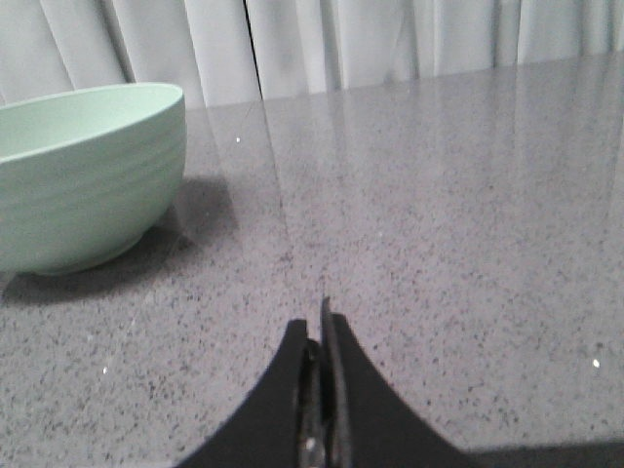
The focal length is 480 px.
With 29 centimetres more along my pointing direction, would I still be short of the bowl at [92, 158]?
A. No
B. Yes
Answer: A. No
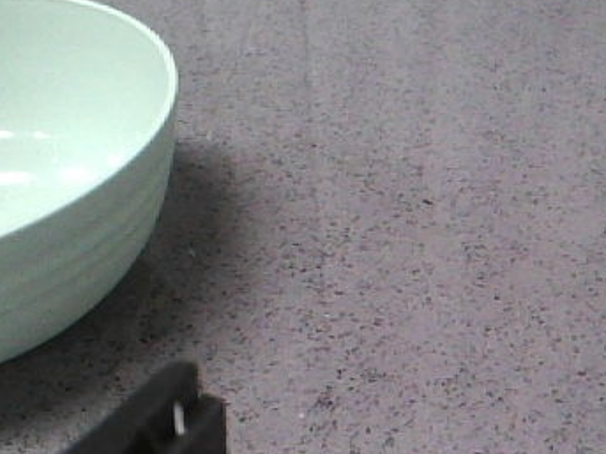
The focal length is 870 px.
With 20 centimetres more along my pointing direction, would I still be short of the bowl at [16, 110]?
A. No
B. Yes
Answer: B. Yes
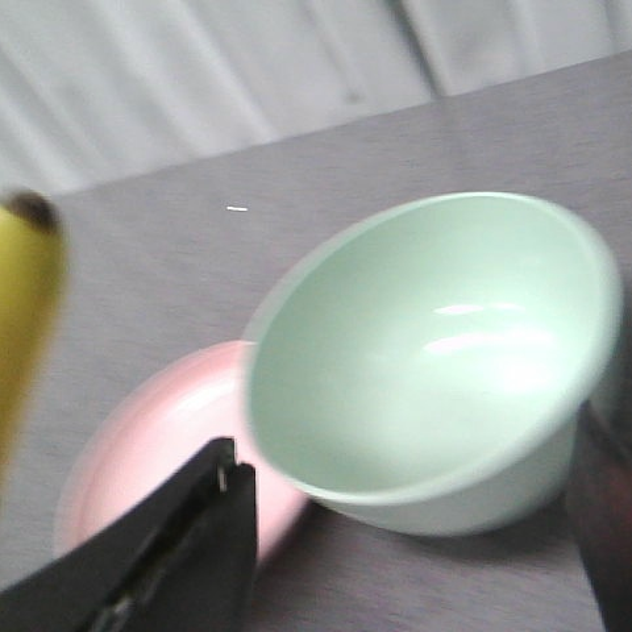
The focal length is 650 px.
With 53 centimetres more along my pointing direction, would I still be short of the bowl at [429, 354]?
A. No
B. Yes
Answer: A. No
